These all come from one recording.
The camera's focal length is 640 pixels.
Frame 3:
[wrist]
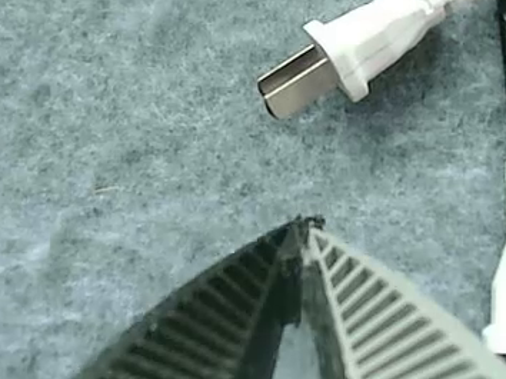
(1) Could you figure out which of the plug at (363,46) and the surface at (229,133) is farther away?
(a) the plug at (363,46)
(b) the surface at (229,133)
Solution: (b)
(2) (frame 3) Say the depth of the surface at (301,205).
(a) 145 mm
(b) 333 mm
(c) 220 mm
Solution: (a)
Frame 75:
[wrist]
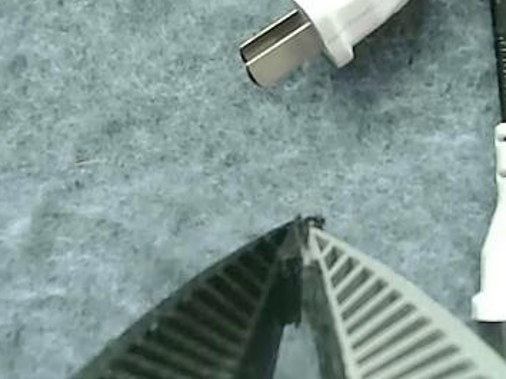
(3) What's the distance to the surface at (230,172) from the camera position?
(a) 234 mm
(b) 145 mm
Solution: (b)
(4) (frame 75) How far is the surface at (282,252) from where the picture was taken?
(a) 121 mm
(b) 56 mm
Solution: (a)
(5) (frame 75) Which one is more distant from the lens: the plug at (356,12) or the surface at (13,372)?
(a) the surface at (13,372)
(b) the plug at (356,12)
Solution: (a)
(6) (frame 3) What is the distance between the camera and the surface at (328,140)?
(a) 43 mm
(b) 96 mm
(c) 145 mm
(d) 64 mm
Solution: (c)
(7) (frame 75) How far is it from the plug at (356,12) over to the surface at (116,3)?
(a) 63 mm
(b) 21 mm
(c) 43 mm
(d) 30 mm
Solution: (a)
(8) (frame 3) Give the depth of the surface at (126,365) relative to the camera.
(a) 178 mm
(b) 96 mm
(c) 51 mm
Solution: (b)
